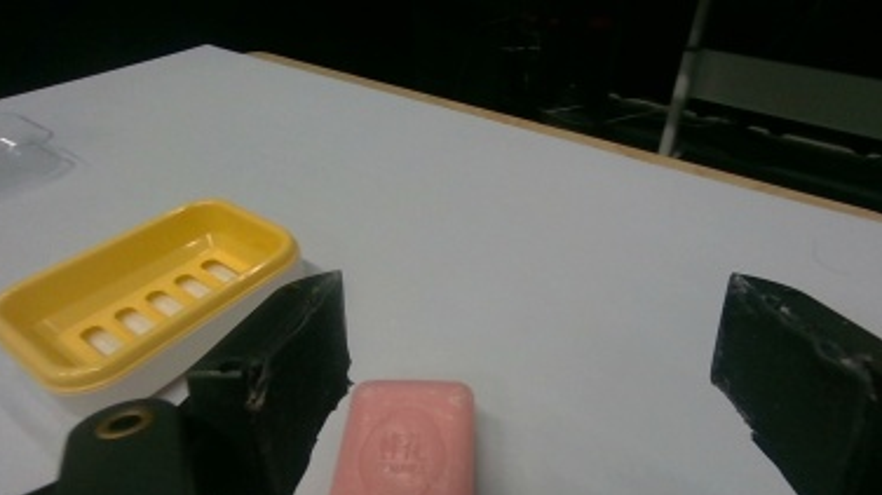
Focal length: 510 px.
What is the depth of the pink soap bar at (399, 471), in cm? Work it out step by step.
True size ≈ 5.1 cm
Edge pixels: (336, 471), (475, 471)
Size in the image = 475 − 336 = 139 px
Depth = focal length × true size ÷ size in the image = 510 × 5.1 ÷ 139 = 18.7 cm
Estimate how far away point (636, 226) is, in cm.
36.7
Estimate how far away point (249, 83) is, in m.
0.575
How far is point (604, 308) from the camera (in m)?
0.300
